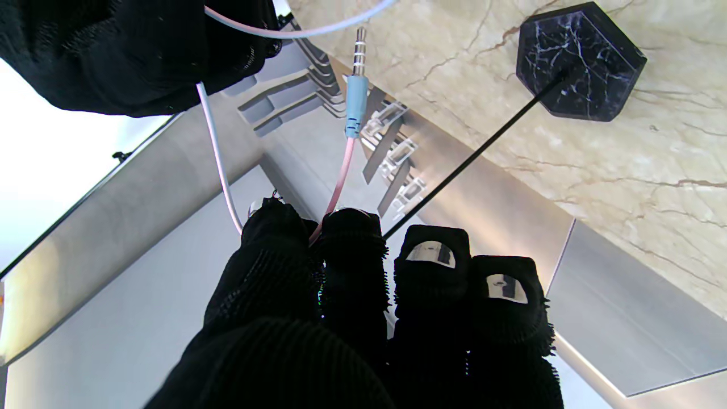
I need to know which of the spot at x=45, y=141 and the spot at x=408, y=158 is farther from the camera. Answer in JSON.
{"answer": "spot at x=45, y=141"}
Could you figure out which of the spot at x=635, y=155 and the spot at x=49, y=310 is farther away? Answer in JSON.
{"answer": "spot at x=49, y=310"}
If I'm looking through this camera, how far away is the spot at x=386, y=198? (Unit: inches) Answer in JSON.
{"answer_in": 22.5}
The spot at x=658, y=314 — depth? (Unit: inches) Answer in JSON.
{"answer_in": 14.1}
